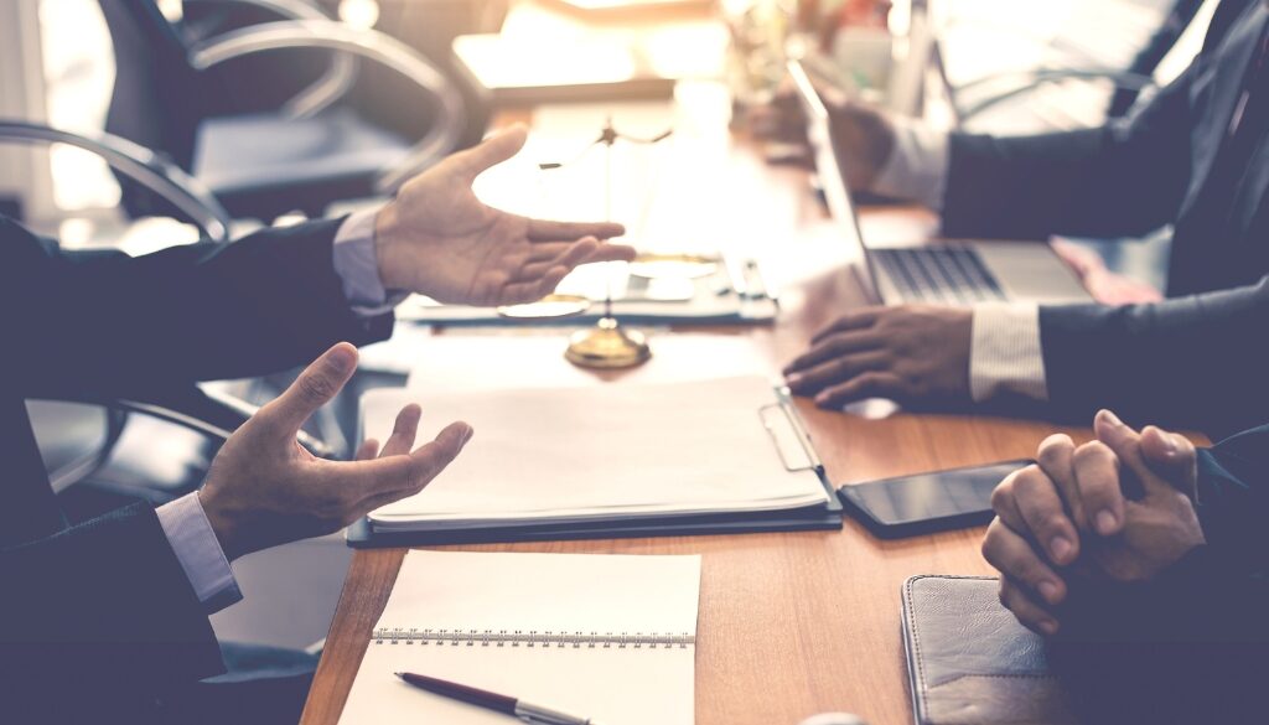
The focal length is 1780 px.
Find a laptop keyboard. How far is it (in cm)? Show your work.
Location: (938, 274)
Opposite edges: (868, 253), (1003, 291)
Size in pixels = √((1003 − 868)² + (291 − 253)²) = 140 px
True size ≈ 12.2 cm
Depth = focal length × true size ÷ size in pixels = 1780 × 12.2 ÷ 140 = 155.1 cm
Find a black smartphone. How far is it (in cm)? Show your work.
Location: (927, 500)
Opposite edges: (850, 509), (1031, 461)
Size in pixels = √((1031 − 850)² + (509 − 461)²) = 187 px
True size ≈ 12.1 cm
Depth = focal length × true size ÷ size in pixels = 1780 × 12.1 ÷ 187 = 115.2 cm
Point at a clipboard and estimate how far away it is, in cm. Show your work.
Location: (649, 527)
Opposite edges: (353, 547), (825, 477)
Size in pixels = √((825 − 353)² + (547 − 477)²) = 477 px
True size ≈ 30.5 cm
Depth = focal length × true size ÷ size in pixels = 1780 × 30.5 ÷ 477 = 113.8 cm
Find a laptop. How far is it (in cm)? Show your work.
Location: (941, 258)
Opposite edges: (788, 67), (1088, 301)
Size in pixels = √((1088 − 788)² + (301 − 67)²) = 380 px
True size ≈ 33.3 cm
Depth = focal length × true size ÷ size in pixels = 1780 × 33.3 ÷ 380 = 156.0 cm
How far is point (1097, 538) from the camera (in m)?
1.04
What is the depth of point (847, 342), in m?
1.31
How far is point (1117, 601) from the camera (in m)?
1.03
